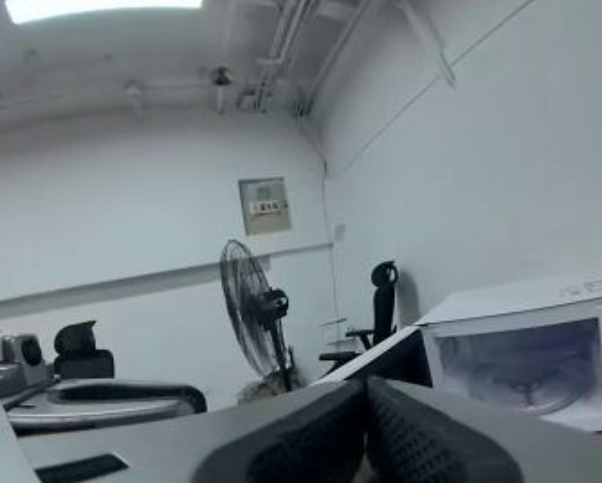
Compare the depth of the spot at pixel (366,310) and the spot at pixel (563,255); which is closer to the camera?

The spot at pixel (563,255)

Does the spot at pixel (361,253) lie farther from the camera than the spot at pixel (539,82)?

Yes

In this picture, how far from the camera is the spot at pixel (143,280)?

About 8.3 feet

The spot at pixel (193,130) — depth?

About 9.2 feet

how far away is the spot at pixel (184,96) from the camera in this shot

About 8.8 feet

